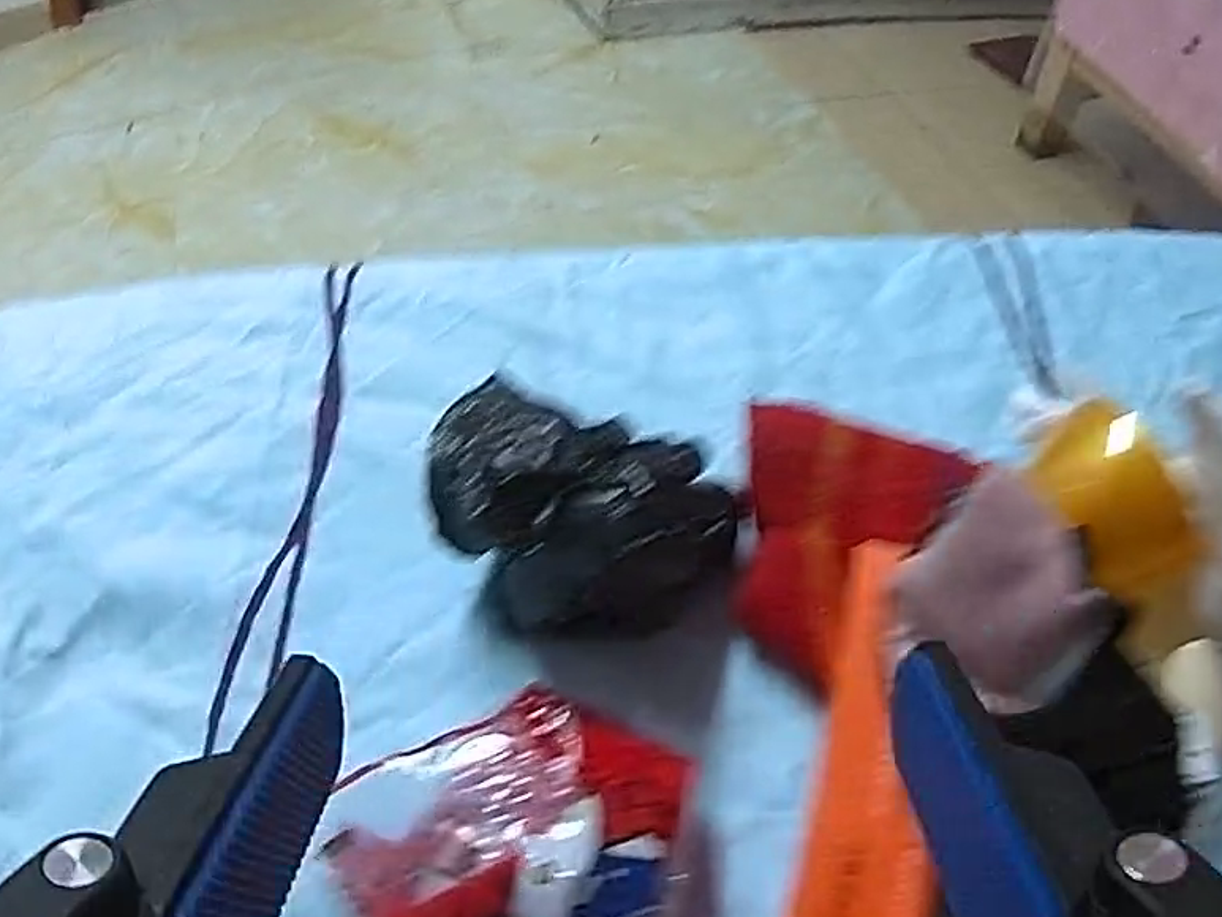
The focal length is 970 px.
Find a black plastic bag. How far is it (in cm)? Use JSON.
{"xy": [607, 528], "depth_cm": 18.1}
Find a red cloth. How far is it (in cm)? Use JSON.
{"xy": [827, 484], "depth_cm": 20.7}
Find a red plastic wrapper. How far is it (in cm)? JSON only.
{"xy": [511, 870], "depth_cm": 14.7}
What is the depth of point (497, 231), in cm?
147.2
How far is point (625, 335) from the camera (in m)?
0.27
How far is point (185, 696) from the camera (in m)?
0.19
